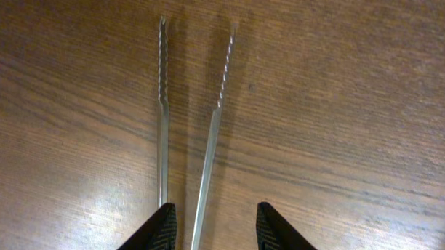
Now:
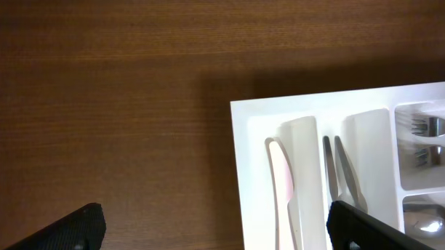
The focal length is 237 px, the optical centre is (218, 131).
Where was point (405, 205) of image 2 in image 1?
out of view
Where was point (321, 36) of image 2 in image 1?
out of view
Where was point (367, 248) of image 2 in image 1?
on the gripper
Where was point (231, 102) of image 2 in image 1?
out of view
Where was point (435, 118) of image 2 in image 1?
out of view
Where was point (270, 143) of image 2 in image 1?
out of view
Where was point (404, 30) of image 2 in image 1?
out of view
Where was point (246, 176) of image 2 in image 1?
out of view
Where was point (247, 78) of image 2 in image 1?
out of view
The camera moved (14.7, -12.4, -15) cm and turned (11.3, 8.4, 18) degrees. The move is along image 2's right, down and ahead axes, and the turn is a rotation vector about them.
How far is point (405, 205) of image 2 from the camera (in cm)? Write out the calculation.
Match in image 1: out of view, so can't triangulate
Estimated depth ≈ 30.1 cm
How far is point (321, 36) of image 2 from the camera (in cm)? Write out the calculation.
Match in image 1: out of view, so can't triangulate
Estimated depth ≈ 30.3 cm
